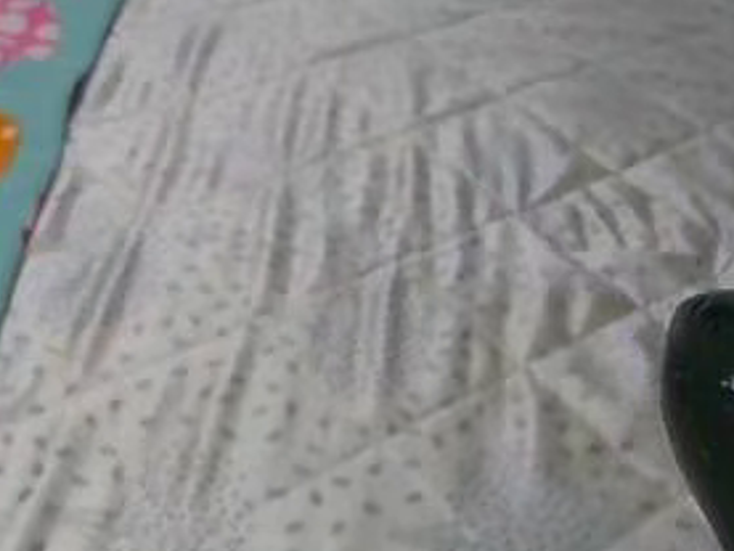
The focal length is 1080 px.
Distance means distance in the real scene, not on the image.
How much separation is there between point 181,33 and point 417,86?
6.70 inches

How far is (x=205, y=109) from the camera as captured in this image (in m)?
0.684

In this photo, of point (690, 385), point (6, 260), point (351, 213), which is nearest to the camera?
point (690, 385)

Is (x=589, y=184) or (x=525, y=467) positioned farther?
(x=589, y=184)

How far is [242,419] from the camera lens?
1.642ft

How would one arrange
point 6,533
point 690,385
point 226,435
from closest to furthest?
1. point 690,385
2. point 6,533
3. point 226,435

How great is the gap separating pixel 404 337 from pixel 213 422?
4.57 inches

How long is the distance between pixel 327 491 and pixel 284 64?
35.8 centimetres

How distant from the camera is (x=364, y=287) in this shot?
22.96 inches

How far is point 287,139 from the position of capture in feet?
2.217

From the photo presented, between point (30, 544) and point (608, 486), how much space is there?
26.0 centimetres

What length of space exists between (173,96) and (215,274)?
0.557 ft

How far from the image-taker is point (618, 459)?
525 mm

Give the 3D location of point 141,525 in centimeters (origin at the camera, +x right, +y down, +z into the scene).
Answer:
(-9.6, 10.6, 45.0)

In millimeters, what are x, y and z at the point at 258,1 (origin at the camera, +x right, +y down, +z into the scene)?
(-83, -207, 803)

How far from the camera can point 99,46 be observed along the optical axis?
718mm

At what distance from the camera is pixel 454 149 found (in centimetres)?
69.7

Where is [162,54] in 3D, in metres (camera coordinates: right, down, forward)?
(-0.141, -0.152, 0.724)

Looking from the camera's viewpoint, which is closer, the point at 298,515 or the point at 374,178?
the point at 298,515

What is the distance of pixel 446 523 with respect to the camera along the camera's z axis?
0.478 metres

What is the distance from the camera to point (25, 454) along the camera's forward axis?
1.523 feet

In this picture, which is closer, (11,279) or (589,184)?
(11,279)

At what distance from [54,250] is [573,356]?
0.279m
